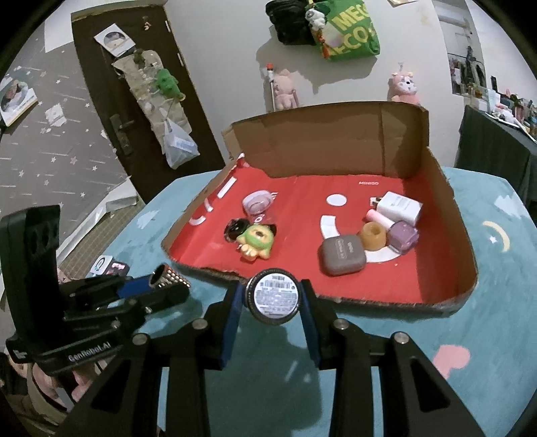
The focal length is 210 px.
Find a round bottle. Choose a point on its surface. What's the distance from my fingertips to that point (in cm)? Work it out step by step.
Where the fingertips would meet: at (270, 290), depth ~ 12.9 cm
Round bottle: at (276, 296), depth ~ 10.5 cm
Ahead = object depth - fingertip depth = 10.5 - 12.9 = -2.4 cm
Right of the fingertips ~ 0.3 cm
Down from the fingertips ~ -0.3 cm
Straight-line distance = sqrt(ahead**2 + right**2 + down**2) = sqrt((-2.4)**2 + 0.3**2 + (-0.3)**2) = 2.4 cm
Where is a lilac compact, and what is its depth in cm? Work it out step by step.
Pixel: (257, 202)
Edges: (244, 209), (271, 195)
Size in the image = sqrt((271 - 244)**2 + (209 - 195)**2) = 30 px
True size ~ 5.2 cm
Depth = focal length * true size / size in the image = 210 * 5.2 / 30 = 36.4 cm
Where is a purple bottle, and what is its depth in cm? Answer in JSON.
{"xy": [403, 237], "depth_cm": 20.7}
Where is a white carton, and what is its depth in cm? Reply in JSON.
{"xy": [399, 207], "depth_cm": 23.3}
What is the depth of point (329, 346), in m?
0.072
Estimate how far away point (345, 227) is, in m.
0.270
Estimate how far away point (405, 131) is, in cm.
25.0
